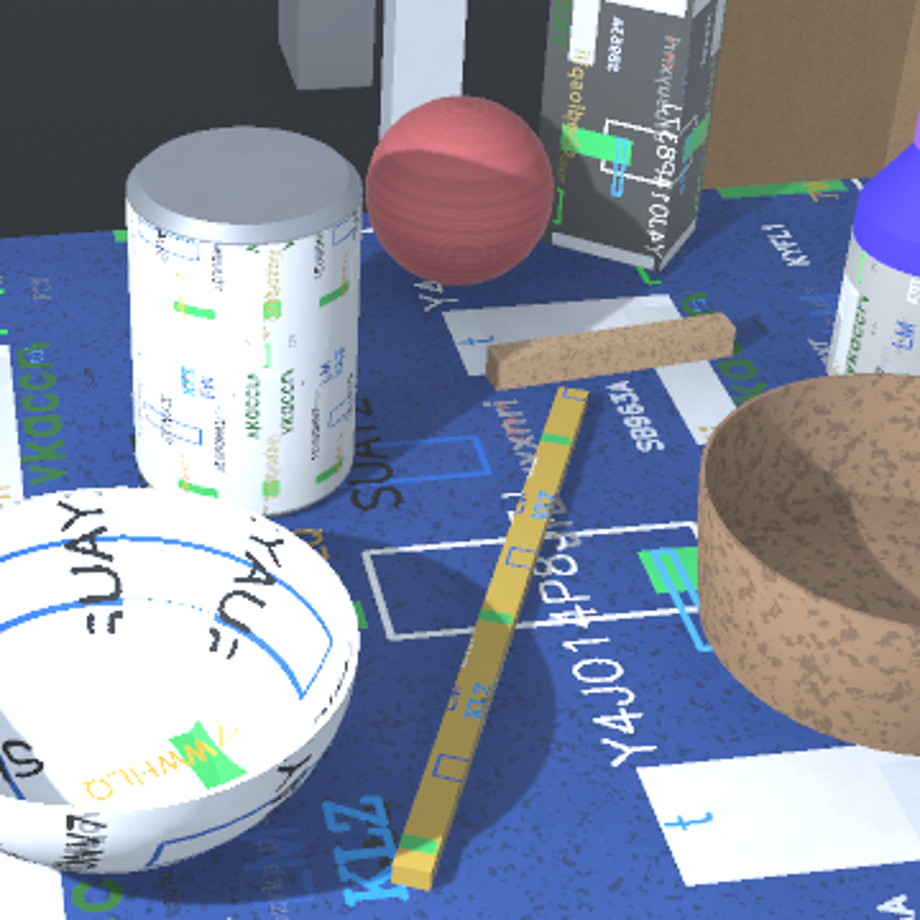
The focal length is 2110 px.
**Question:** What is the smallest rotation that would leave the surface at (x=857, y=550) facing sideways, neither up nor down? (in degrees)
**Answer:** ~90 degrees

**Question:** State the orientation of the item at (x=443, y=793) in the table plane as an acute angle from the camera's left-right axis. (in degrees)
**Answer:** ~77 degrees

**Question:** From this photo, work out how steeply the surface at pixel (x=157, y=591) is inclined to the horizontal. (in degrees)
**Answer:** ~56 degrees

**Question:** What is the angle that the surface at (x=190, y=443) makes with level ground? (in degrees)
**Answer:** ~90 degrees

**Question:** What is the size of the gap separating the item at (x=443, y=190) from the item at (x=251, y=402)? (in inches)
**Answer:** ~3.1 in

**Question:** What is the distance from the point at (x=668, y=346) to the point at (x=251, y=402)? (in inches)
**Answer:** ~7.3 in

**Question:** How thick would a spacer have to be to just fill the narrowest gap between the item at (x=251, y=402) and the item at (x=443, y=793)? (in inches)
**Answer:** ~2.3 in

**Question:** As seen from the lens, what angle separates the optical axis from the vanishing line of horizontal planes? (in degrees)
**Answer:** ~35 degrees

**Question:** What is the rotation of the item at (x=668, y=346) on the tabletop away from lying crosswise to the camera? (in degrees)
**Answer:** ~19 degrees

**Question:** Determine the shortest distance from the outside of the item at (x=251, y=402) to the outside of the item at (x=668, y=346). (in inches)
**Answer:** ~2.5 in

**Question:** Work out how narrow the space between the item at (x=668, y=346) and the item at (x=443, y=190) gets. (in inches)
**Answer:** ~1.6 in

